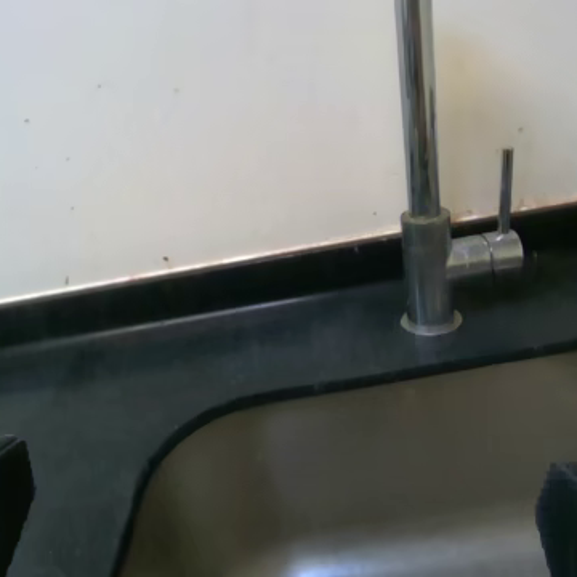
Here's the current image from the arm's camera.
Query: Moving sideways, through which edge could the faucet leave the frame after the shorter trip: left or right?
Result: right
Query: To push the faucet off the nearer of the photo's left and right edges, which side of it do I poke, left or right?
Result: left
